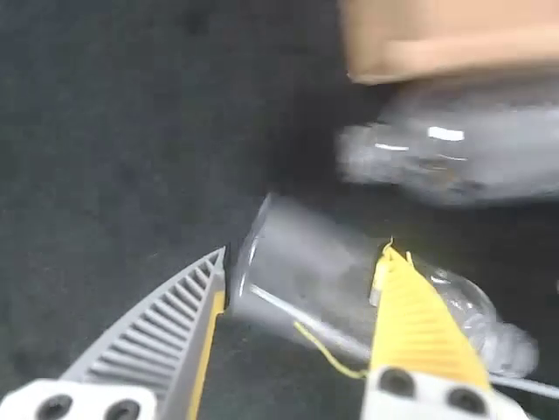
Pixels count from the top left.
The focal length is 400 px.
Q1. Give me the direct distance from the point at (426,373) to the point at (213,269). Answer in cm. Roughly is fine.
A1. Best guess: 6 cm.

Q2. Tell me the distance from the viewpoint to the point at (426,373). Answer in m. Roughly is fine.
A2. Estimated at 0.08 m.

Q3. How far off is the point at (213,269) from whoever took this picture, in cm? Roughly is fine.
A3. It's about 12 cm away.

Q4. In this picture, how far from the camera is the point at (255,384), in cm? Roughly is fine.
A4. That's 18 cm.

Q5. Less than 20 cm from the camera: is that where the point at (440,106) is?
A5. yes

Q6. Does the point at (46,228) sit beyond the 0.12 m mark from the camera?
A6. yes

